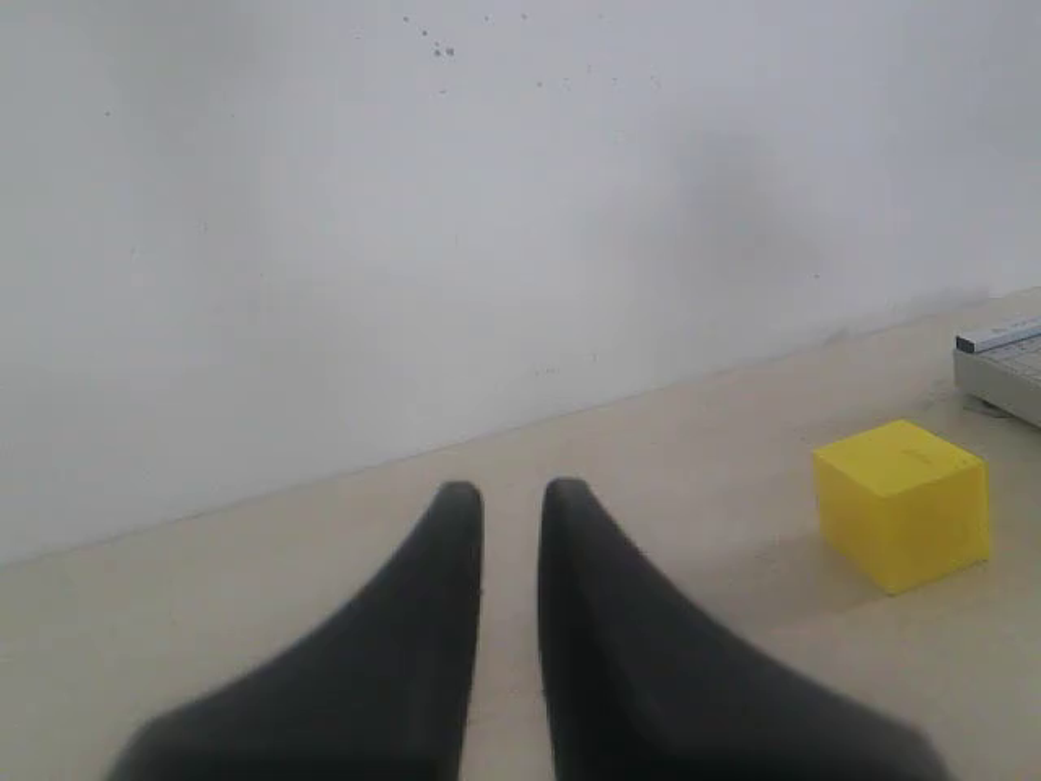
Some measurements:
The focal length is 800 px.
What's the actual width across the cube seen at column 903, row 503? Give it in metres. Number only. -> 0.091
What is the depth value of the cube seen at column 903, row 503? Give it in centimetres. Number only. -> 40.4
